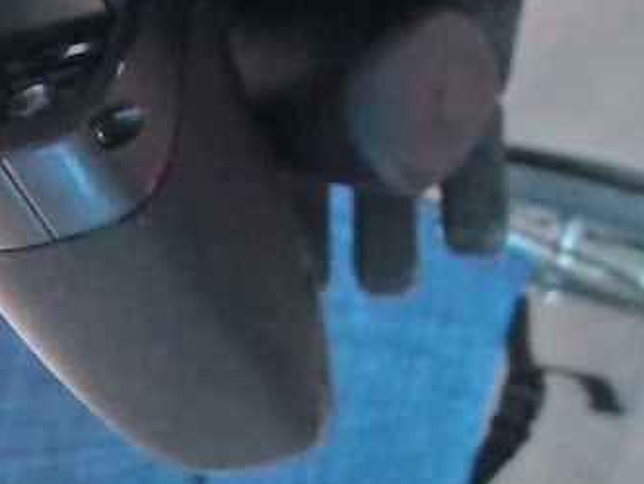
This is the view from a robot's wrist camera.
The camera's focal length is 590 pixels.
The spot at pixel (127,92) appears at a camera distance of 6.0 centimeters.
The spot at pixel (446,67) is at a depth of 8.6 centimeters.
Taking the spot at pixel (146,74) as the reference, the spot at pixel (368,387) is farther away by 28.9 centimeters.
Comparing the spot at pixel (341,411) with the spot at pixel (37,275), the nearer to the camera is the spot at pixel (37,275).
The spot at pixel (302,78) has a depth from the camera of 8.3 centimeters.
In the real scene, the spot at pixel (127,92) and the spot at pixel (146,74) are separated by 0.3 centimeters, point to point.
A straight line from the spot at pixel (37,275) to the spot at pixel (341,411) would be 28.6 centimeters long.
